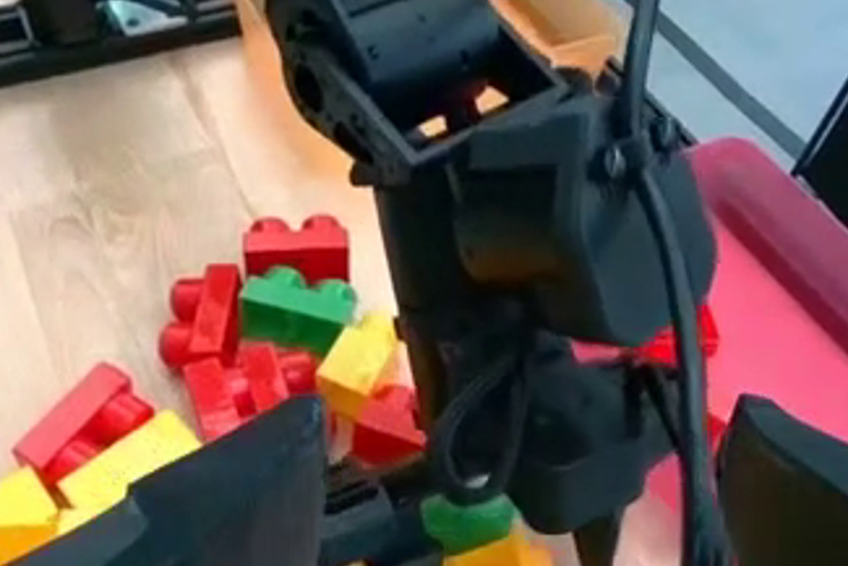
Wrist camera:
how far should the hand go to the side and up or down to be in front of the short green block located at (465, 533)
Answer in a sentence.

Translate 0.2 inches to the left and 7.0 inches down.

What distance along the pointing axis separates the jaws from the short green block located at (465, 533)? Answer in a sentence.

The short green block located at (465, 533) is 8.4 inches ahead.

Left or right of the claw is the yellow block located at (356, 366)? Tell me briefly.

left

How far forward is the yellow block located at (356, 366), measured from the fingertips along where the gripper points? Tell me briefly.

12.5 inches ahead.

